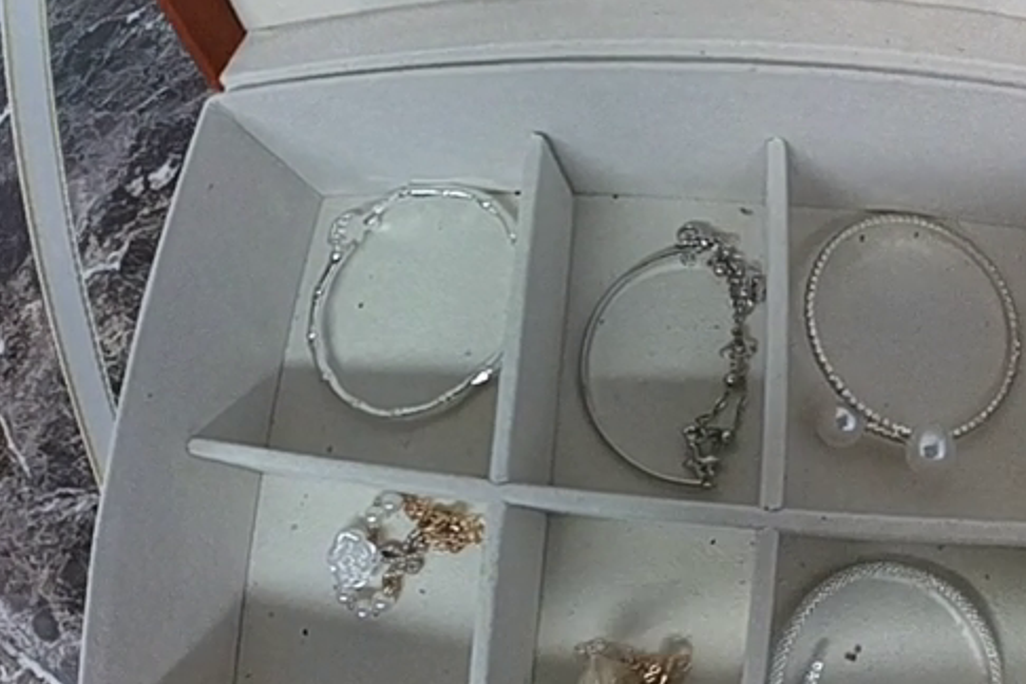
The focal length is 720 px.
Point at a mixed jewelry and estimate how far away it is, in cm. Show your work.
Pixel: (370, 564)
Opposite edges: (372, 507), (419, 572)
Size in pixels = √((419 - 372)² + (572 - 507)²) = 80 px
True size ≈ 2.0 cm
Depth = focal length · true size / size in pixels = 720 · 2.0 / 80 = 18.0 cm
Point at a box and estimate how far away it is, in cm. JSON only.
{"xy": [995, 106], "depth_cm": 11.9}
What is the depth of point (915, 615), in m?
0.14
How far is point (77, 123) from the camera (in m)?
0.27
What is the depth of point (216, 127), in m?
0.16
